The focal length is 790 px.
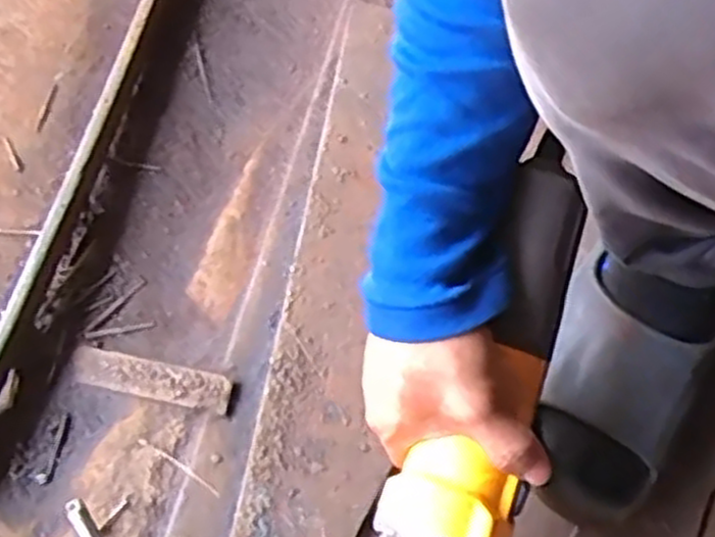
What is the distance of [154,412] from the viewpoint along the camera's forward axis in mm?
564

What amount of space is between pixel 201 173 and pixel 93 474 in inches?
10.04

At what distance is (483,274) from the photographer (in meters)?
0.39

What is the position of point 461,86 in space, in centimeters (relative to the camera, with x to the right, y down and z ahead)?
(4.9, -8.6, 37.1)

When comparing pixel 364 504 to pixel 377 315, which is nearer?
pixel 377 315

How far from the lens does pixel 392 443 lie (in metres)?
0.42

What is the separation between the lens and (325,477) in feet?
1.72

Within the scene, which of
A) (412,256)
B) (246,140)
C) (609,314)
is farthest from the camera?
(246,140)

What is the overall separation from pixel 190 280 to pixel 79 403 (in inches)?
4.82

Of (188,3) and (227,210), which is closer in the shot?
(227,210)

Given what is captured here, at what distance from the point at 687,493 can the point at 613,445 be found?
78 mm

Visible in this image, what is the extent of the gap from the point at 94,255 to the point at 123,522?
0.21 meters

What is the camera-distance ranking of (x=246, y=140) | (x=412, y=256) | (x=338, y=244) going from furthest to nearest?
(x=246, y=140), (x=338, y=244), (x=412, y=256)

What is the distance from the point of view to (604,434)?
1.643 feet

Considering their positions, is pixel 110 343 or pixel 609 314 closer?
pixel 609 314

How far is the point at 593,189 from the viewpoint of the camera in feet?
1.19

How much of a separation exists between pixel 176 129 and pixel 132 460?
0.28m

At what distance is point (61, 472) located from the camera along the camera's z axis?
0.56m

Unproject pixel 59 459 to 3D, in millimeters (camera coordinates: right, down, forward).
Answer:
(-212, 136, 562)

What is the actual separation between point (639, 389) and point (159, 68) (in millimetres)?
474

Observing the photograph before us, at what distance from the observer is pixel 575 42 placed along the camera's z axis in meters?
0.21

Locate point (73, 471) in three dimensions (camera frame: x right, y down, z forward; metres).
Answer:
(-0.201, 0.143, 0.560)

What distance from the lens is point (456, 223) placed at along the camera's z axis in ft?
1.26
